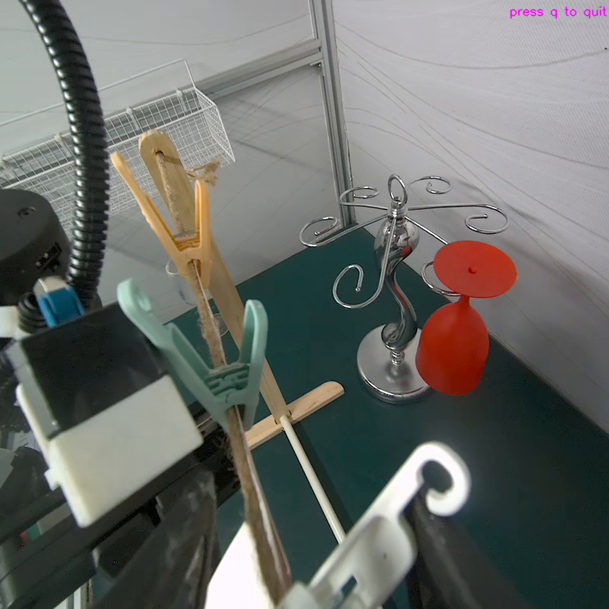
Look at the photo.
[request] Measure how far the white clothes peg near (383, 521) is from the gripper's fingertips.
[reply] 2.8cm.
